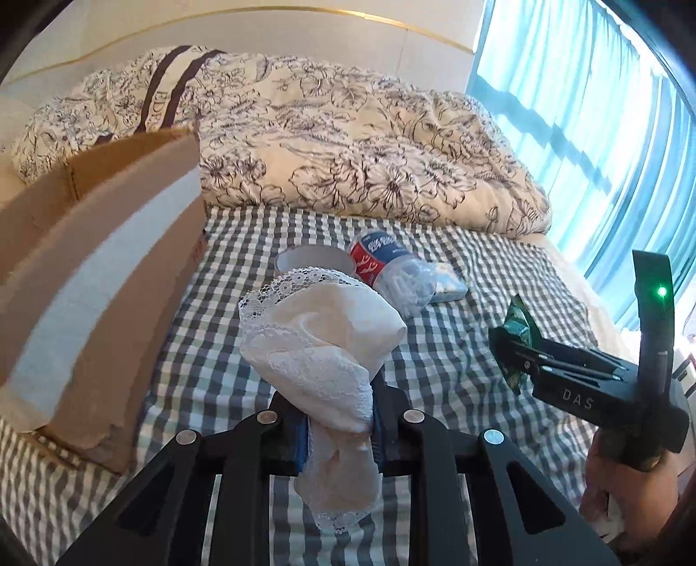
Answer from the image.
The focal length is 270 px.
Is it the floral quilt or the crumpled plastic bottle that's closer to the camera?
the crumpled plastic bottle
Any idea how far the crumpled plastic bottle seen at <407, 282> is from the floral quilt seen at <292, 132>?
0.380 m
